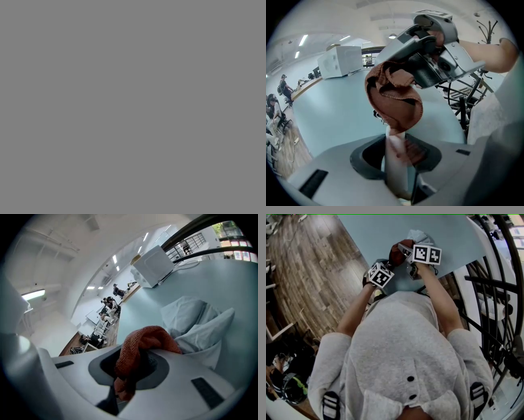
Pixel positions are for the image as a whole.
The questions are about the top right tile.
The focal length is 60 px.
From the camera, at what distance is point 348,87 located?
26.1 centimetres

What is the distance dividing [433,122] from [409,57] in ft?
0.520

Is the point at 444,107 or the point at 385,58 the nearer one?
the point at 385,58

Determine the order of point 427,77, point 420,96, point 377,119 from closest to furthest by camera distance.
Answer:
1. point 427,77
2. point 377,119
3. point 420,96

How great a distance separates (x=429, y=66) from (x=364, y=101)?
0.658 feet

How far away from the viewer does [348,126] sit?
0.115 m

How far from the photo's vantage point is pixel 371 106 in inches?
6.66

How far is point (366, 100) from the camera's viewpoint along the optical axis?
0.617 feet

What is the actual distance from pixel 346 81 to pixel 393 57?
0.387 m

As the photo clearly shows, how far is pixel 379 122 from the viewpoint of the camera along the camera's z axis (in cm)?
13.3

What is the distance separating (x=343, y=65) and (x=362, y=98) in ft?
1.425

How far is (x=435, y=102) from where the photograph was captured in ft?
0.658

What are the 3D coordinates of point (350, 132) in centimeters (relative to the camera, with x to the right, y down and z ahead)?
(-9.4, 6.1, 10.7)

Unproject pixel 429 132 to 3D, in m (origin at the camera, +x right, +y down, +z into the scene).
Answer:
(0.075, 0.064, 0.115)

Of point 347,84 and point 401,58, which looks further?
point 347,84

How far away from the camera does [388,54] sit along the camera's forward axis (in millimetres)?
94

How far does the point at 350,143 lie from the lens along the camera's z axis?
2.75 inches
